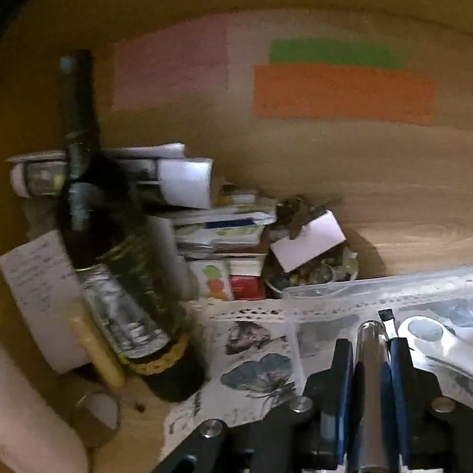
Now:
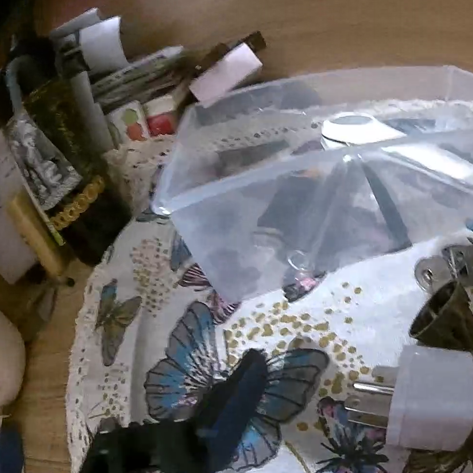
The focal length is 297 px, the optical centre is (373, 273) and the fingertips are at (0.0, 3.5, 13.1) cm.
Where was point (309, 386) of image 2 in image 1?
out of view
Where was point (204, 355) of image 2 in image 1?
out of view
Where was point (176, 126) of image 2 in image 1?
[261, 292]
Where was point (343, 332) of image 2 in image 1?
out of view
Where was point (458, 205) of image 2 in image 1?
out of view
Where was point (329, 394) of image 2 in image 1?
out of view
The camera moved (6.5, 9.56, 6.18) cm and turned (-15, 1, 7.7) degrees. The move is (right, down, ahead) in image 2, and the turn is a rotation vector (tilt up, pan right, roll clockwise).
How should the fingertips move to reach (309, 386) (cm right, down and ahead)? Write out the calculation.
In image 1: out of view, so can't triangulate
Depth by eye ≈ 12.4 cm
Right of the camera ≈ -2.8 cm
Down from the camera ≈ 5.1 cm
From the fingertips = (right, down, depth) - fingertips = (-2.8, 5.1, 12.4) - (0.0, 3.5, 13.1) = (-2.8, 1.6, -0.7) cm
Between the fingers? maybe
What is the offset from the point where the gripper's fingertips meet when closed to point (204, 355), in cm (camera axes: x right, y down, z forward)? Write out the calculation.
In image 1: out of view, so can't triangulate
Depth by eye ≈ 12.8 cm
Right of the camera ≈ -8.5 cm
Down from the camera ≈ 4.2 cm
From the fingertips = (right, down, depth) - fingertips = (-8.5, 4.2, 12.8) - (0.0, 3.5, 13.1) = (-8.5, 0.7, -0.3) cm
Between the fingers? no
